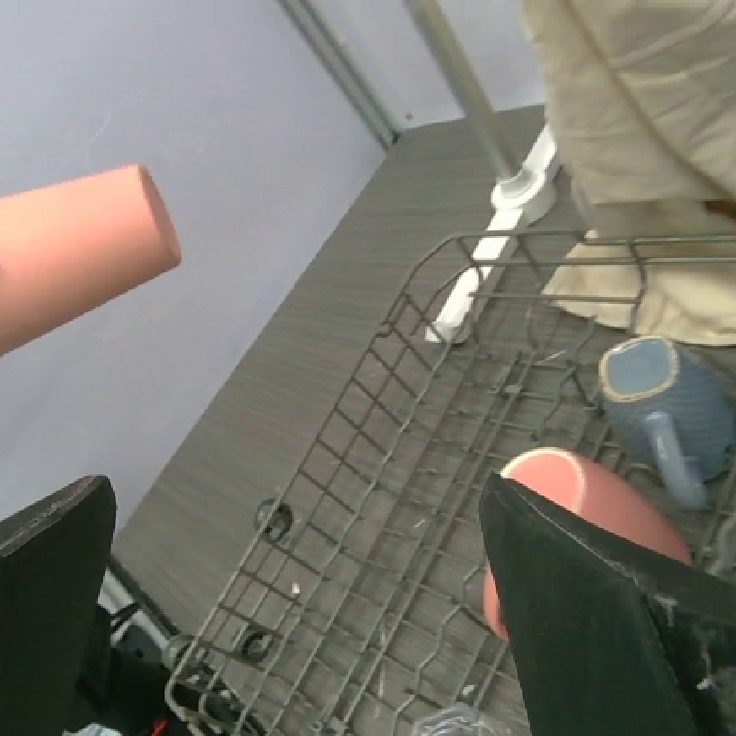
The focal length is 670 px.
1. After a vertical cut through the gripper's center, which piece, right or left, should I keep to hold on to the pink mug at (x=562, y=476)?
A: right
B: left
A
2. If one arm comes in from the left edge of the photo and another from the right, which arm is nearer to the pink mug at (x=562, y=476), right or left?
A: left
B: right
B
